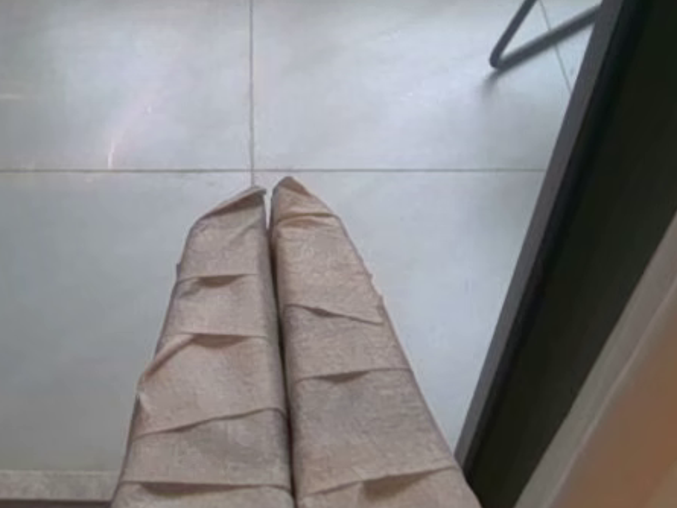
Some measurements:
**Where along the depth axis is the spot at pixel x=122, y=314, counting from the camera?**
Approx. 4.9 ft.

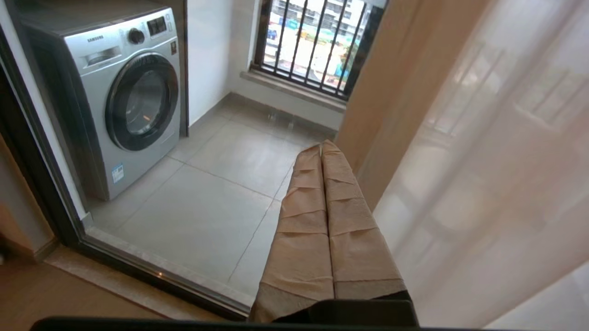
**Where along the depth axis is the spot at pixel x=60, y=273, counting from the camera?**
Approx. 3.9 ft.

